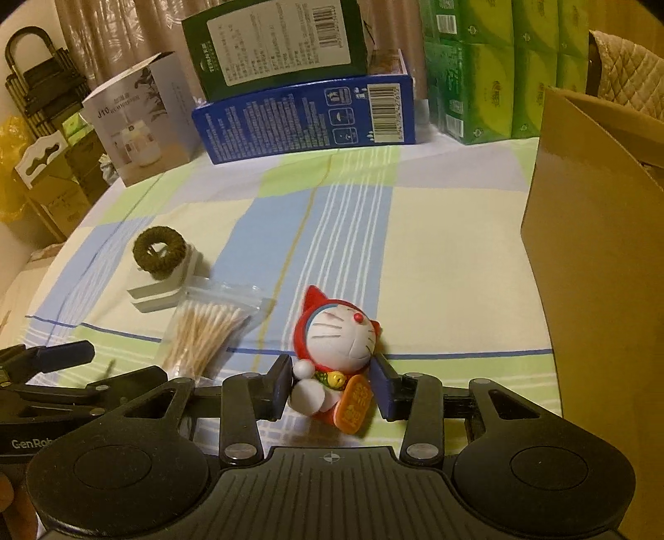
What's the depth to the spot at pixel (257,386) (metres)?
About 0.10 metres from the camera.

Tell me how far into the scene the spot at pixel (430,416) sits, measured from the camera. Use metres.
Close to 0.07 metres.

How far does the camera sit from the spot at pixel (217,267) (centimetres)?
About 26 centimetres from the camera.

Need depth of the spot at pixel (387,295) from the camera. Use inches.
Maybe 8 inches.

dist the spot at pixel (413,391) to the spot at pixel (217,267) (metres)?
Close to 0.21 metres.

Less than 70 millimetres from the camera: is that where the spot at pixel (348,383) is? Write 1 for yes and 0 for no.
0

